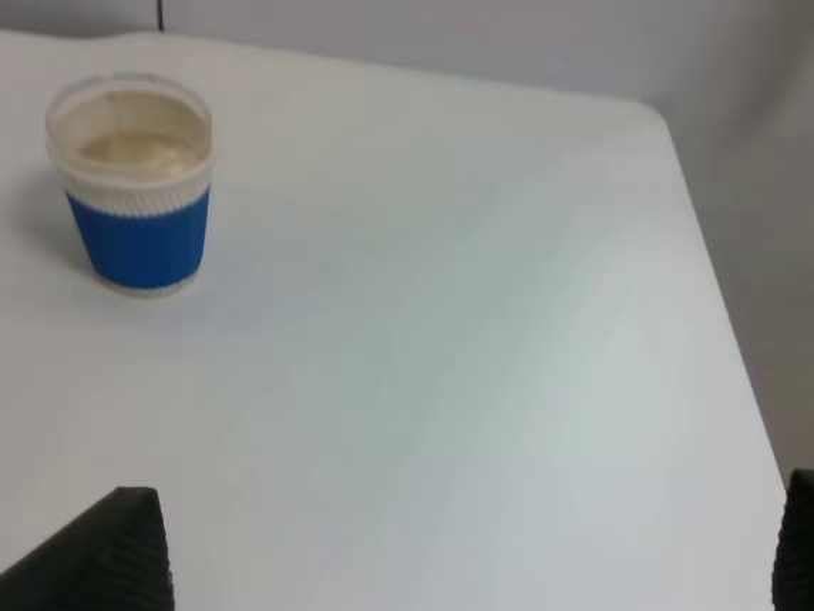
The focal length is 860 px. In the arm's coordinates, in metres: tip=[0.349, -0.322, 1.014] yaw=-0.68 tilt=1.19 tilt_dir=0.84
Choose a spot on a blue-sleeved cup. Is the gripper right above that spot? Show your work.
Blue-sleeved cup: pixel (135, 185)
Going straight down, the gripper lands: below the picture
Error right in the picture ≈ -0.104 m
Error up in the picture ≈ 0.211 m
Picture right, in the arm's axes = (cos(yaw), sin(yaw)) = (cos(-0.68), sin(-0.68)) = (0.778, -0.629)
Picture up, in the arm's axes = (-sin(yaw), cos(yaw)) = (0.629, 0.778)
Move = error right · picture right + error up · picture up = -0.104 · (0.778, -0.629) + 0.211 · (0.629, 0.778) = (0.052, 0.230) m
Goal = tip + move = (0.349, -0.322) + (0.052, 0.230) = (0.401, -0.092) m
Length of the move = √(0.052² + 0.230²) = 0.236 m
Lined up (within 0.02 m)? 0.236 ≥ 0.02, so no
